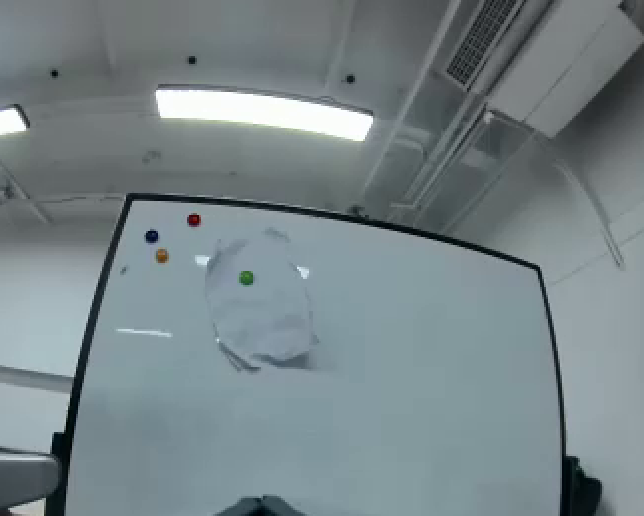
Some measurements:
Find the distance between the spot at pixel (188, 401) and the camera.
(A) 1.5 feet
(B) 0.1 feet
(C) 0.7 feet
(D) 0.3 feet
(A)
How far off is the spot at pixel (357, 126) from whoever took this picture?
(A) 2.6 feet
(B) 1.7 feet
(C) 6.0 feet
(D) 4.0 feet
(C)
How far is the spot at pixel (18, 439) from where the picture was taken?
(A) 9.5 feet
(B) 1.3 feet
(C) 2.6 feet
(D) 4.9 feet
(D)
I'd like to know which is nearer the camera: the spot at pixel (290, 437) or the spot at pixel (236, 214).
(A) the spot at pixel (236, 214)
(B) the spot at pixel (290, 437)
(B)
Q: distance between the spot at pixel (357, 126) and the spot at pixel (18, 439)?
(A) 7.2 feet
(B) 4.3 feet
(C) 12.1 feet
(C)
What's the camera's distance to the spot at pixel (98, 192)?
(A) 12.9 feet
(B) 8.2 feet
(B)
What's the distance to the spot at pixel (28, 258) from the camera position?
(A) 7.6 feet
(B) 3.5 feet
(A)
